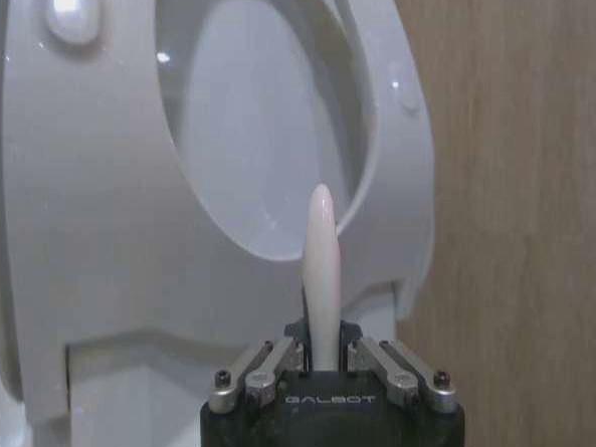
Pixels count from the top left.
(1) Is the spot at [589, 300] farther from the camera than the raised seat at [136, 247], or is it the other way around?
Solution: spot at [589, 300]
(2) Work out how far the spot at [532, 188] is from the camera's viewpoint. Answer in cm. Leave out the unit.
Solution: 54.1
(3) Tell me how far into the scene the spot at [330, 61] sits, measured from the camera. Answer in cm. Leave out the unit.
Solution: 39.5
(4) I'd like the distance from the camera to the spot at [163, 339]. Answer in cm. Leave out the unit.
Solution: 26.7
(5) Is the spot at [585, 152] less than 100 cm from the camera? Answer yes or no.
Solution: Yes.
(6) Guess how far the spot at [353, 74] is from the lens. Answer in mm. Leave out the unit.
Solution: 369
